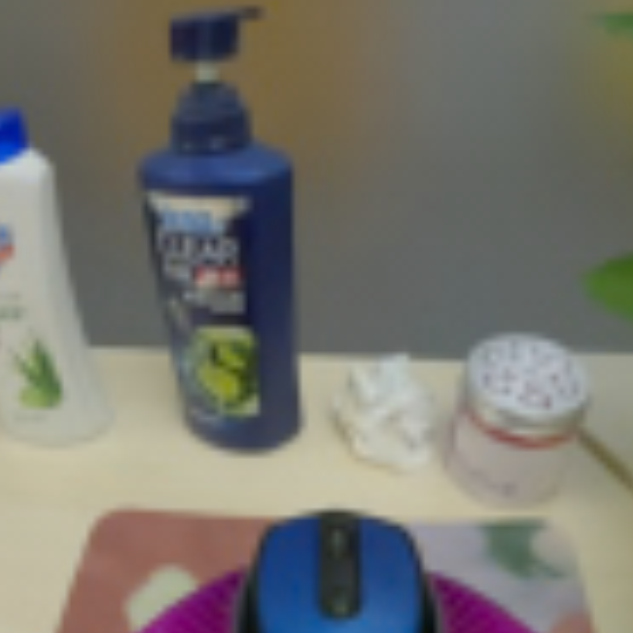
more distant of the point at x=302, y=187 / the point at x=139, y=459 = point at x=302, y=187
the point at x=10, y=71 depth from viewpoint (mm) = 420
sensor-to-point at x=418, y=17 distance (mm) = 386
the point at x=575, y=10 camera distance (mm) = 366
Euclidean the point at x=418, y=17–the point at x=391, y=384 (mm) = 260
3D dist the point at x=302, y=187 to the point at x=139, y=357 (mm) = 183
